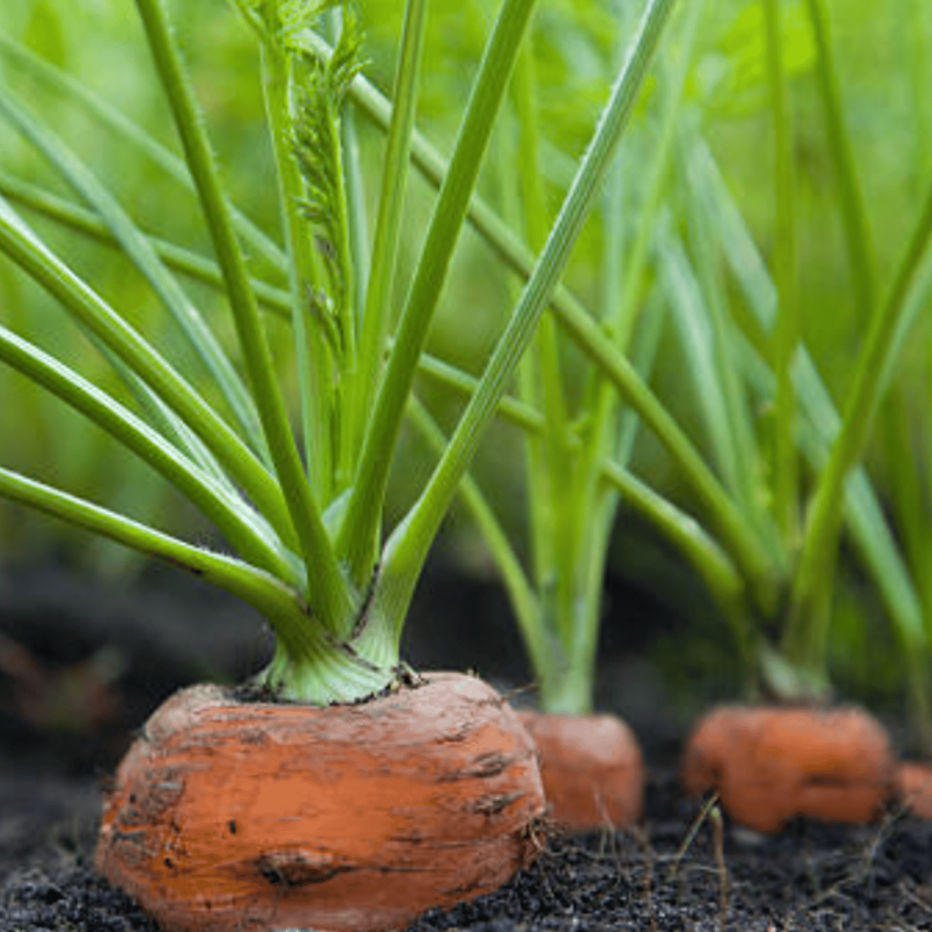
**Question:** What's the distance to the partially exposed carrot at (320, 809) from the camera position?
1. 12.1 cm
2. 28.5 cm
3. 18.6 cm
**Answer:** 3. 18.6 cm

